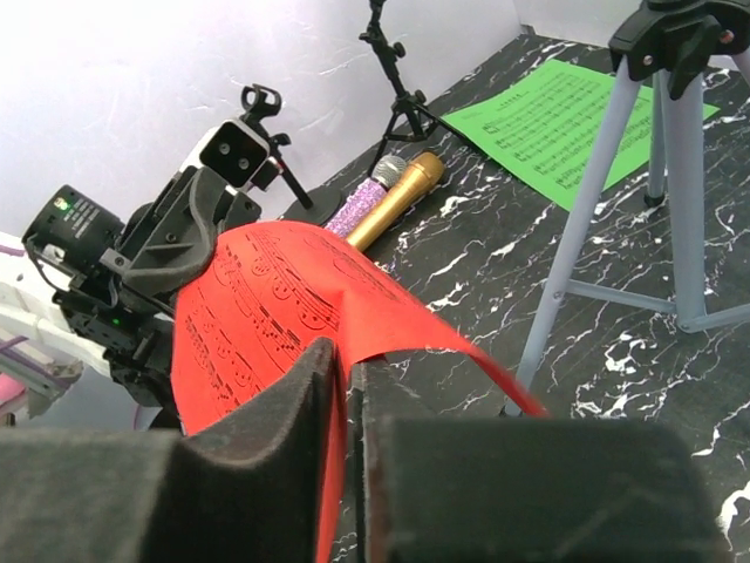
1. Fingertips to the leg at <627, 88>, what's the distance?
210 mm
